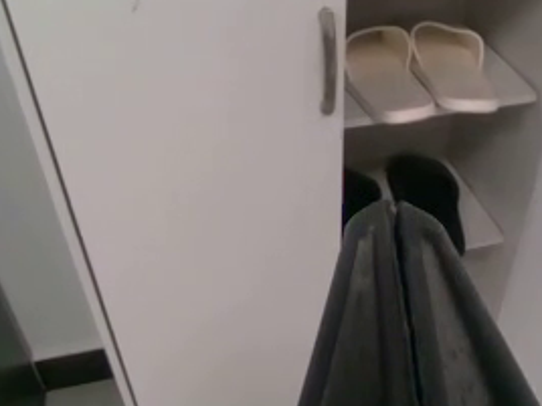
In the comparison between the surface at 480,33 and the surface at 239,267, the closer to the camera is the surface at 239,267.
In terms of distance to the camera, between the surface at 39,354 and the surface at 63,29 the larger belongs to the surface at 39,354.
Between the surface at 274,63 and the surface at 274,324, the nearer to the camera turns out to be the surface at 274,63.
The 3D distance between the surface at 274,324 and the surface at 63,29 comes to 38.8 centimetres.
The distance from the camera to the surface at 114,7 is 50.7 centimetres.
